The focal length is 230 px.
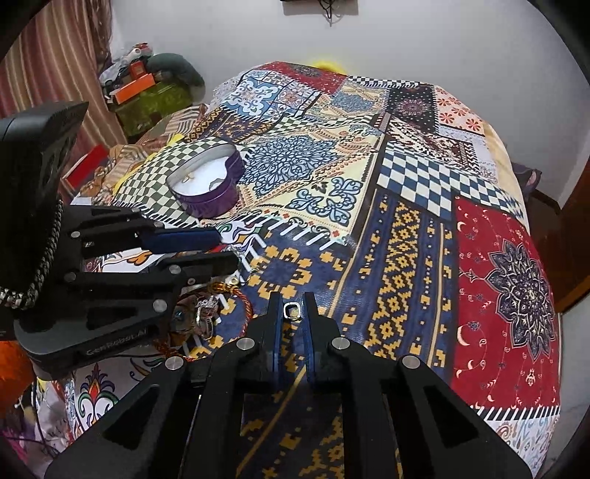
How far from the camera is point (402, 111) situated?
467mm

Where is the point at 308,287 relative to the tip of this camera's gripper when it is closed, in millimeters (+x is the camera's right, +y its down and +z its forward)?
(11, -10, 3)

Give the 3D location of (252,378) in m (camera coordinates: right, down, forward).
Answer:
(-0.012, 0.044, 0.065)

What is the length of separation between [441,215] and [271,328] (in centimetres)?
18.6

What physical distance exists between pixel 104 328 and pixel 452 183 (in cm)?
31.6

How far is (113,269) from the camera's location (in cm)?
20.2

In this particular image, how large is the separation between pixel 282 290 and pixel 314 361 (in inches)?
2.58

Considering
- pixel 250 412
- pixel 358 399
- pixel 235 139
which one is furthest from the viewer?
pixel 235 139

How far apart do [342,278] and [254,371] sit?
0.083m

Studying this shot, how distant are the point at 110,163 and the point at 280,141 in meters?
0.916

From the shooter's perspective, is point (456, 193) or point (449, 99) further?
point (449, 99)

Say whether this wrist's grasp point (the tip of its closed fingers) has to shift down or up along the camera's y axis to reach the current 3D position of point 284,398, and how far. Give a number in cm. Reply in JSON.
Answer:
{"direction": "down", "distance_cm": 3.6}

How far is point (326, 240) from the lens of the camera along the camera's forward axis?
0.525 ft

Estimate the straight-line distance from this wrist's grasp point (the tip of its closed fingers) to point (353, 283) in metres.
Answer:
0.041

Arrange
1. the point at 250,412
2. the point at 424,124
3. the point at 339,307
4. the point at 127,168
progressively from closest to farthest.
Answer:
the point at 250,412 < the point at 339,307 < the point at 424,124 < the point at 127,168

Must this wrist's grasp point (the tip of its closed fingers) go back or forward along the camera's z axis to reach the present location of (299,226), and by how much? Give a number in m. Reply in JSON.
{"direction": "forward", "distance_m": 0.037}

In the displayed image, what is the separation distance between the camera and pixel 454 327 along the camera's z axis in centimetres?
11.1

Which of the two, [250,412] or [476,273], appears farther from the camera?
[476,273]

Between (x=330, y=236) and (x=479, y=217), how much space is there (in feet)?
0.560

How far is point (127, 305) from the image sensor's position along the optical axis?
0.282 feet

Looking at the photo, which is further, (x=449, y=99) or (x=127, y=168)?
(x=127, y=168)

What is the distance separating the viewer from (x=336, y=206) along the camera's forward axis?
17.7cm

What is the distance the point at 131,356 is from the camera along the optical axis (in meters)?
0.104

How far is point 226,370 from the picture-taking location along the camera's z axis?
6.4cm

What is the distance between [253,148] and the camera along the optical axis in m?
0.300

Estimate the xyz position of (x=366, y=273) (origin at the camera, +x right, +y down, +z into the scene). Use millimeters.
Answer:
(50, 19, 136)

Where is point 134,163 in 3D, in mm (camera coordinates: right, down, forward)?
(-587, -307, 695)
